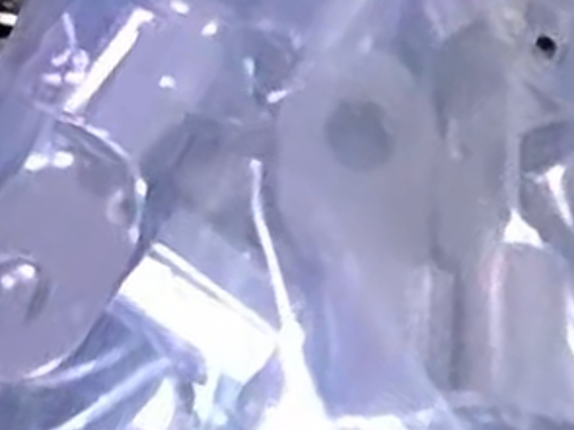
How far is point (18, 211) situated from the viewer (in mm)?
195

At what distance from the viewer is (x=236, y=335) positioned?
177 mm

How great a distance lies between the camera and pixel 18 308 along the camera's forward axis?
0.190 meters

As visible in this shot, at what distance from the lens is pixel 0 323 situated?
0.189 metres

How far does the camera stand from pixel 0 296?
0.625ft

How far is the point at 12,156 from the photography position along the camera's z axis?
19.9 cm
